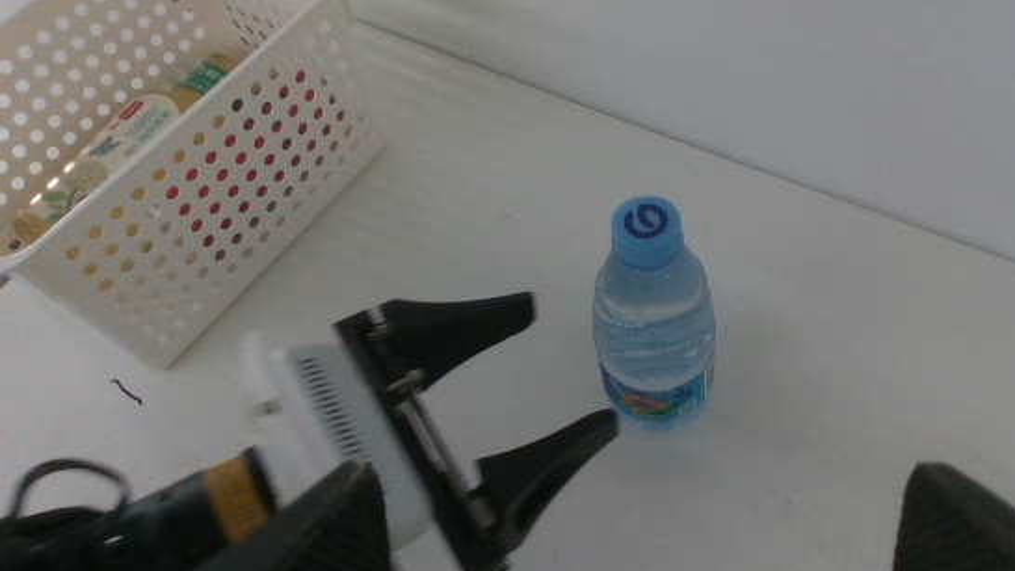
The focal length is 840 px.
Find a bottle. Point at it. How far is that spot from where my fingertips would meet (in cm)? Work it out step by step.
Where the fingertips would meet: pixel (641, 525), depth ≈ 11.9 cm
Bottle: pixel (653, 322), depth ≈ 40.1 cm
Ahead = object depth - fingertip depth = 40.1 - 11.9 = 28.2 cm
Right of the fingertips ≈ 2.1 cm
Down from the fingertips ≈ -2.1 cm
Distance = sqrt(ahead^2 + right^2 + down^2) = sqrt(28.2^2 + 2.1^2 + (-2.1)^2) = 28.4 cm
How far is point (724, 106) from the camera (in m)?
0.580
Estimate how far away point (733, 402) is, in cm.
50.6
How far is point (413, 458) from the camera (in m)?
0.314
